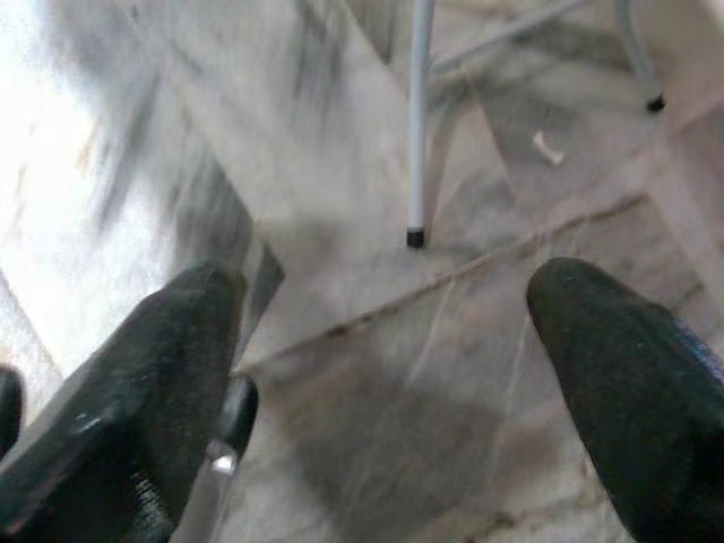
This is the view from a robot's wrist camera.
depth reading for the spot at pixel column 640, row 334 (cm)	6.8
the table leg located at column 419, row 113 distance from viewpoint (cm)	64.9
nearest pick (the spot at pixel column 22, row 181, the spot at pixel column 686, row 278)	spot at pixel column 22, row 181
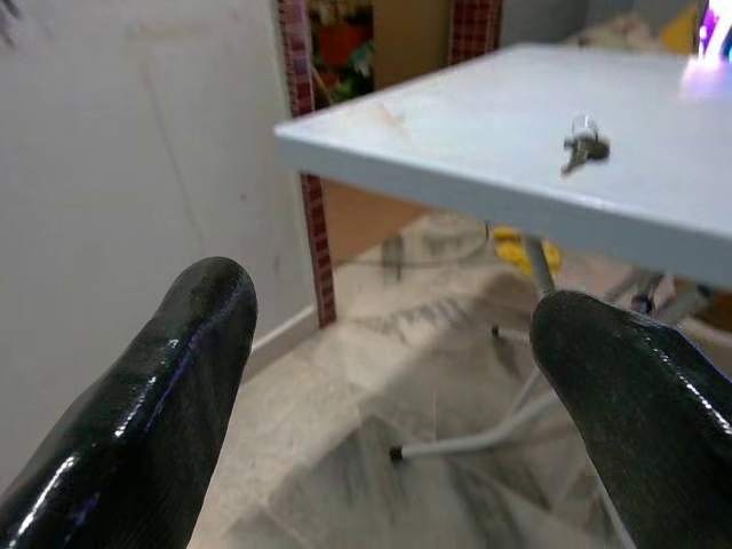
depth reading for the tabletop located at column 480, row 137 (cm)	53.4
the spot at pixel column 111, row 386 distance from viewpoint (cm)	6.2
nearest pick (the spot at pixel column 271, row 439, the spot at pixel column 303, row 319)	spot at pixel column 271, row 439
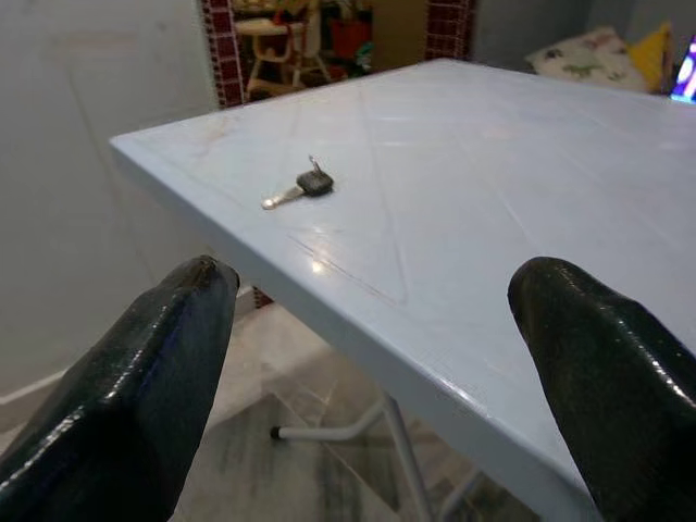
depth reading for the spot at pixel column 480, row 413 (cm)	22.8
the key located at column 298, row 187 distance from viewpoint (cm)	46.6
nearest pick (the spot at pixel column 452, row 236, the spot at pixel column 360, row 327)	spot at pixel column 360, row 327
